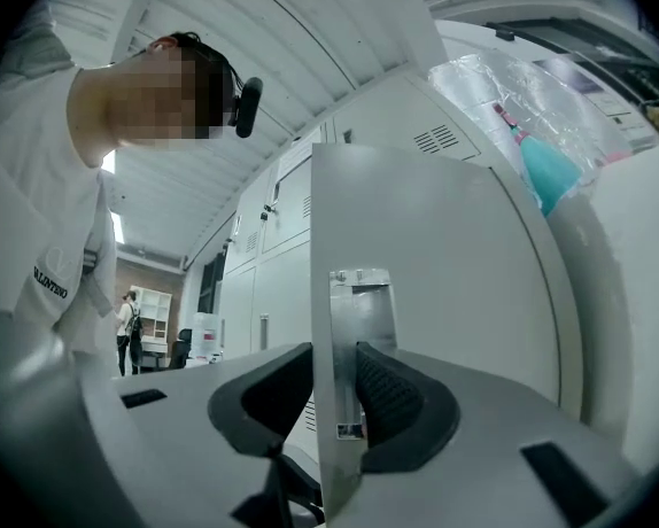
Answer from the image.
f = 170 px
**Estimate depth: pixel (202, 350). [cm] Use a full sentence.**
Relative to the camera, pixel (202, 350) sits at a depth of 139.6 centimeters.

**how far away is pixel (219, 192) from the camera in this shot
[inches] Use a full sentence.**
From the viewpoint of this photo, pixel (219, 192) is 79.4 inches away.

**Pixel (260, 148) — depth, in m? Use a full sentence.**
The depth of pixel (260, 148) is 1.540 meters.

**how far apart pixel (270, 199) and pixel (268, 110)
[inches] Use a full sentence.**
Pixel (270, 199) and pixel (268, 110) are 52.4 inches apart.

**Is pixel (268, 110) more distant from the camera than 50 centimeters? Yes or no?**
yes

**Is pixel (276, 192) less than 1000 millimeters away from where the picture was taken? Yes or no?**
yes

